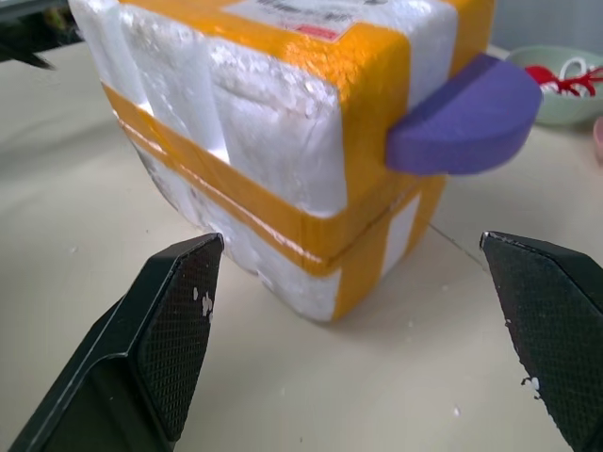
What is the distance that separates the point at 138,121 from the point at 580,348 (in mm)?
272

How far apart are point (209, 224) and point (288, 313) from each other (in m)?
0.094

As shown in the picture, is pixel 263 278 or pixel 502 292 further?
pixel 263 278

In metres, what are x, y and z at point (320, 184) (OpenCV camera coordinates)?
(0.010, -0.017, 0.152)

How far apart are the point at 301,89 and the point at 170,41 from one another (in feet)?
0.271

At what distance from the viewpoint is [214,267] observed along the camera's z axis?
9.5 centimetres

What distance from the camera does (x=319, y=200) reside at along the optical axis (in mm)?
161

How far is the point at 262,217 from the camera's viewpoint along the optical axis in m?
0.209

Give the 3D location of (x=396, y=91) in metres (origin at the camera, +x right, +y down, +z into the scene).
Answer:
(0.039, -0.052, 0.144)

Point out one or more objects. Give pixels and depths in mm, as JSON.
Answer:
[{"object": "green bowl", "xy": [556, 84], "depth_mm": 442}]

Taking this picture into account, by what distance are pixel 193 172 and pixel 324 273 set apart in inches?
4.32

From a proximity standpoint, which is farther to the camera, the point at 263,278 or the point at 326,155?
the point at 263,278

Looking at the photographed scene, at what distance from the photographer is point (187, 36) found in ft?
0.528

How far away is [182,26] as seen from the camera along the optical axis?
0.163 meters

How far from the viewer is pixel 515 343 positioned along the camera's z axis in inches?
3.33

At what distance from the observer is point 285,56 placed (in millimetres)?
133

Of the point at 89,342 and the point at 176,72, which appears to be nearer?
the point at 89,342

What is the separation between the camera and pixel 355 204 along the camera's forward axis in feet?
0.572
